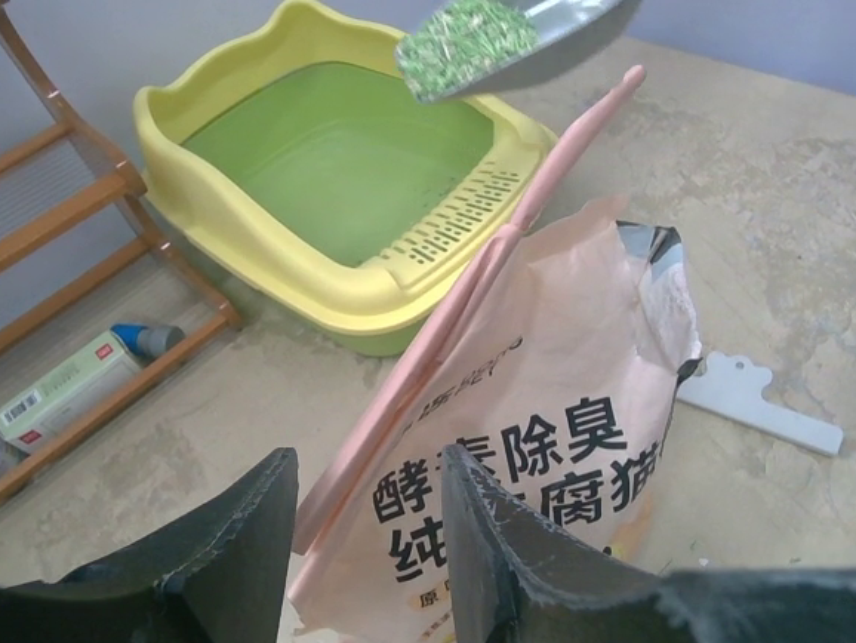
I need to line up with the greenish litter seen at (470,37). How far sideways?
right 4.7 cm
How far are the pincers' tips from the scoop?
25.1 cm
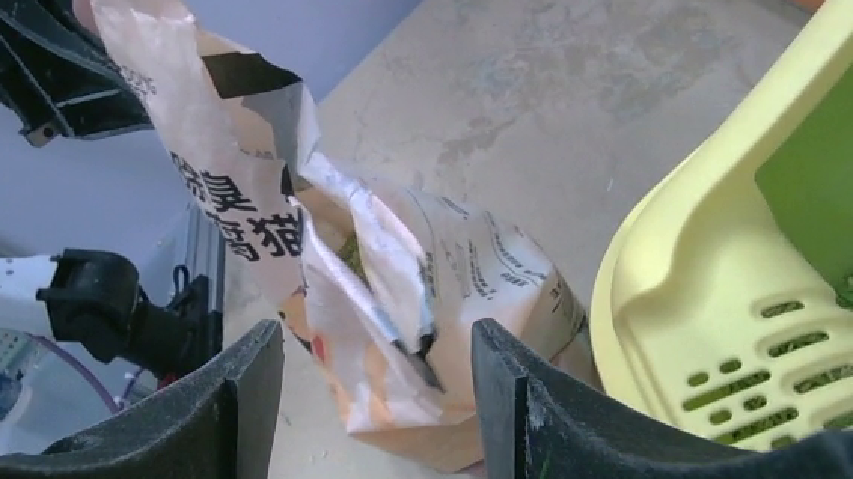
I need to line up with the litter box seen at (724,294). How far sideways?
right 10.9 cm
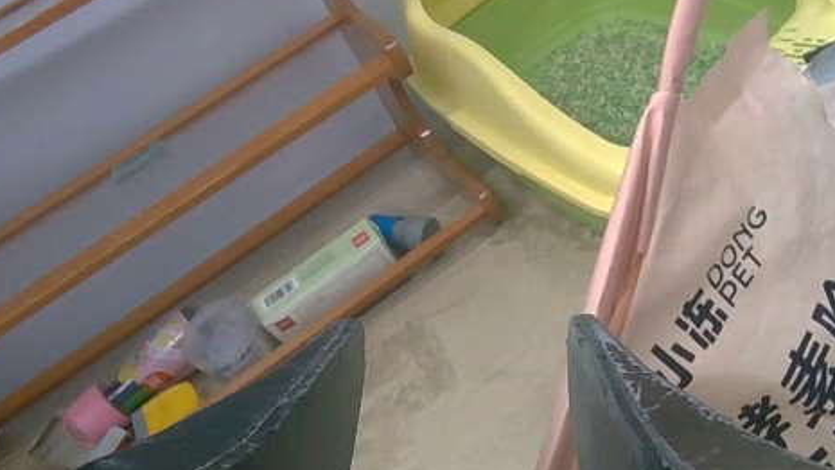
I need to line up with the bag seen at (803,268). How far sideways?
right 10.1 cm
